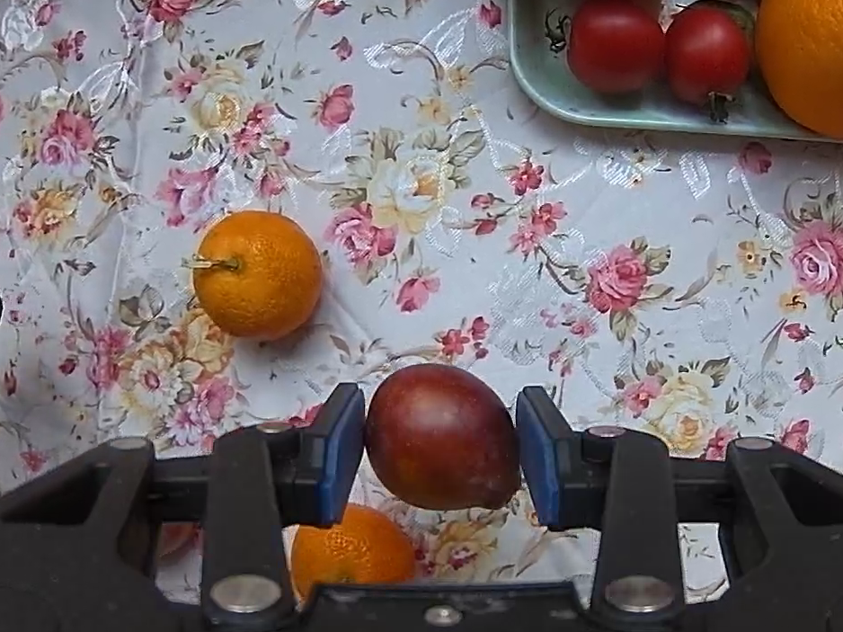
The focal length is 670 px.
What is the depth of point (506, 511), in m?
0.215
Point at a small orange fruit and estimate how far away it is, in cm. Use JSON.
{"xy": [256, 266], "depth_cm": 19.9}
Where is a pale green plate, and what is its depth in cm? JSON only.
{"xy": [541, 10], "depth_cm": 23.3}
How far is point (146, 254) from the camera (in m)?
0.233
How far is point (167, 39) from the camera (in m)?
0.246
